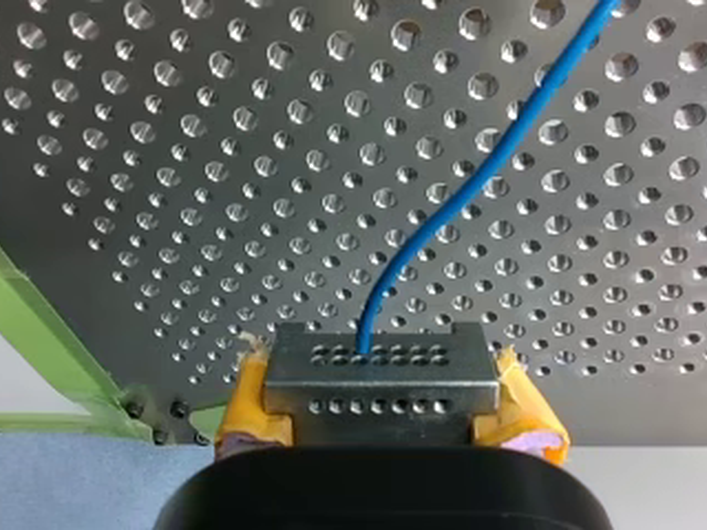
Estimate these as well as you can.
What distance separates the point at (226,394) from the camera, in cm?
Roughly 37.0 cm.
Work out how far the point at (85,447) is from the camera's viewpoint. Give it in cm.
I'd say 46.1 cm.
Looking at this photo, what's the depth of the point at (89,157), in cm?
I'd estimate 25.8 cm.
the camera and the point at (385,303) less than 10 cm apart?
Nope
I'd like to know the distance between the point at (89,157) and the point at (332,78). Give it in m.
Approximately 0.104 m.
